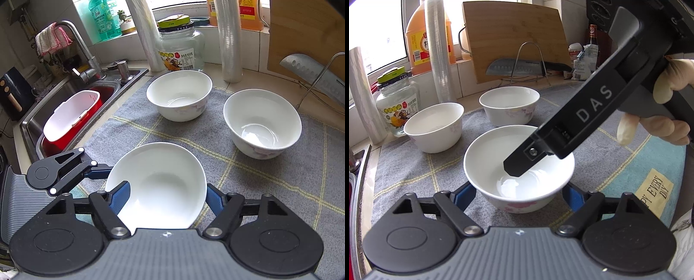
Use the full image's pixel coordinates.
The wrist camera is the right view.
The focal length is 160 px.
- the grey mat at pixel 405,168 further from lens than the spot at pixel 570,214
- Yep
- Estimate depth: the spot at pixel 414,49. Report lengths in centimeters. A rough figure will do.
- 30 centimeters or so.
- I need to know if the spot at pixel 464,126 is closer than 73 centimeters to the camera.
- Yep
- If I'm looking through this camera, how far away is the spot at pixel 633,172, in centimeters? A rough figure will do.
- Around 20 centimeters.
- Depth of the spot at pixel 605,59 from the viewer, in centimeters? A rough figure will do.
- 57 centimeters.
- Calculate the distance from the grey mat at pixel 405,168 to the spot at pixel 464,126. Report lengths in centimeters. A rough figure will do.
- About 14 centimeters apart.
